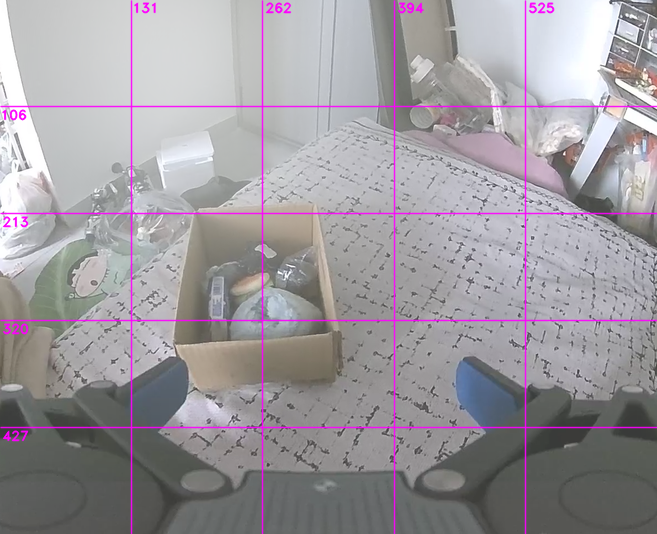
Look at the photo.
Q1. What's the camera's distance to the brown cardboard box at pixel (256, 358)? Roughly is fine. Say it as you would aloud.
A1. Three hundred seventy-three millimetres.

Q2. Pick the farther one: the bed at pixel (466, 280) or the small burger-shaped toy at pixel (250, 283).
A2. The bed.

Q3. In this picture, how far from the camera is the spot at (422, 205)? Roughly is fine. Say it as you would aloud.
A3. Six hundred fifty-seven millimetres.

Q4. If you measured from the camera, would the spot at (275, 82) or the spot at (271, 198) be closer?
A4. The spot at (271, 198).

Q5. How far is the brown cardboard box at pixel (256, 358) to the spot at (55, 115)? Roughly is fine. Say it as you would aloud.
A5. One thousand two hundred fifteen millimetres.

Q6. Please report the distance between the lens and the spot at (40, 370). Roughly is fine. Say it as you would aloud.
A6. Three hundred ninety-two millimetres.

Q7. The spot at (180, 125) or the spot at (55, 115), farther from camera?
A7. The spot at (180, 125).

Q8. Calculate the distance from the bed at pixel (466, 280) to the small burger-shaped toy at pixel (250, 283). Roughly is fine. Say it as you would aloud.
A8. Two hundred ninety-two millimetres.

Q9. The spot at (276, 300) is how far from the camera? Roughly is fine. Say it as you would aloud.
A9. Four hundred twenty-eight millimetres.

